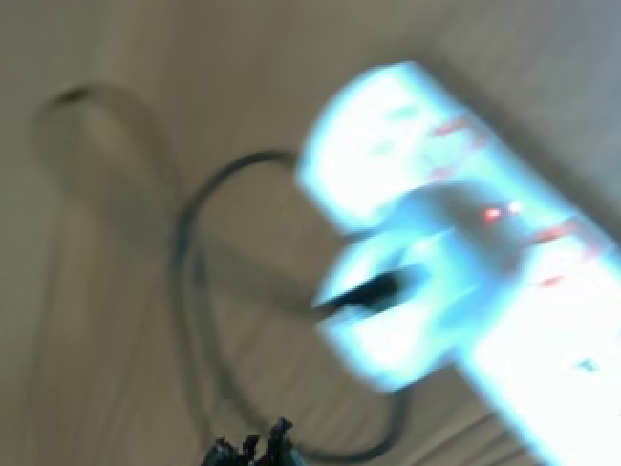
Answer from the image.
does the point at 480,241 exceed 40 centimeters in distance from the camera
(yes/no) No
